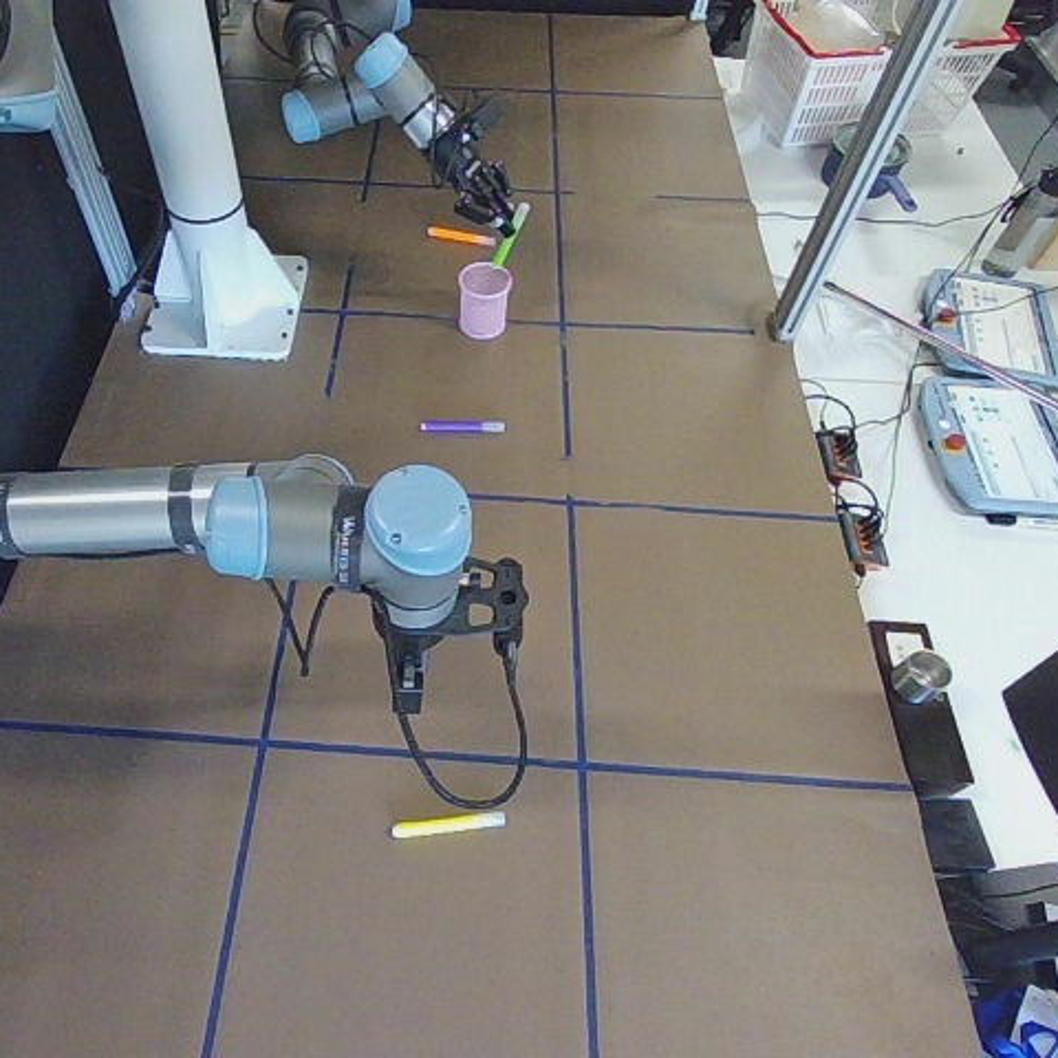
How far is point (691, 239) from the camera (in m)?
1.61
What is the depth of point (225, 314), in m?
1.42
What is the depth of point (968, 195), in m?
1.87
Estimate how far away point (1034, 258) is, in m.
1.71
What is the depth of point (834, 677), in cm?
107.3
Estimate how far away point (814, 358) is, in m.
1.56
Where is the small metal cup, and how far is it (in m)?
(922, 675), 1.091 m
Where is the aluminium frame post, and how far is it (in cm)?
(884, 113), 110.2 cm
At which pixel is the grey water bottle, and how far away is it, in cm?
(1030, 217), 157.2 cm
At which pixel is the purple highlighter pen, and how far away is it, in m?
(426, 426), 1.320 m
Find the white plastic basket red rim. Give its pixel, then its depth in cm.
(814, 69), 180.7 cm
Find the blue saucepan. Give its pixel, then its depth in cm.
(845, 139), 120.6 cm
